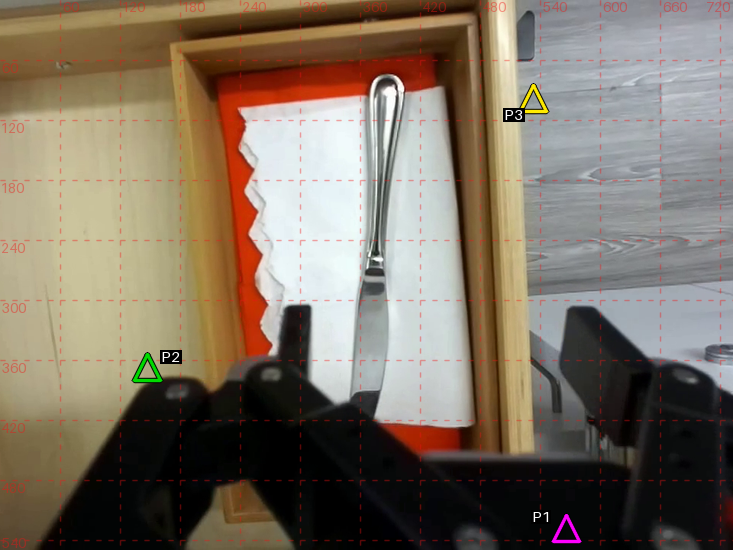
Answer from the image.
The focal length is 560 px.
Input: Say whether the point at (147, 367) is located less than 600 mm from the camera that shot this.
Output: Yes.
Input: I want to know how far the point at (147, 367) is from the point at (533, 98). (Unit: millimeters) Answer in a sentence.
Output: That's roughly 910 mm.
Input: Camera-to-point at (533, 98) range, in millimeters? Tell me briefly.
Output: Somewhere near 1051 mm.
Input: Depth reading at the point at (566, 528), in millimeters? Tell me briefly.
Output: Roughly 83 mm from the viewpoint.
